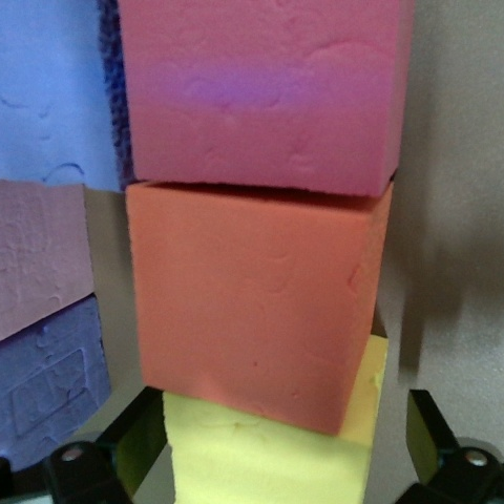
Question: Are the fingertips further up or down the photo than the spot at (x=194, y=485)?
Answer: Up

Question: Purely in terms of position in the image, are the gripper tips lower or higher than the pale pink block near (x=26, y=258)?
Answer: Lower

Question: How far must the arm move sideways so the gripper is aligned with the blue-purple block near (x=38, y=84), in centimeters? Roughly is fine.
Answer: Left: 6 cm

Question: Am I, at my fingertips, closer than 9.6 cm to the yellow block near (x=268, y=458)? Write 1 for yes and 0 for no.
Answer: 1

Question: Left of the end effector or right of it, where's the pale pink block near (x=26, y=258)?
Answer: Left

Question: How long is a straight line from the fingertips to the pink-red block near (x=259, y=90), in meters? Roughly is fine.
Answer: 0.13 m

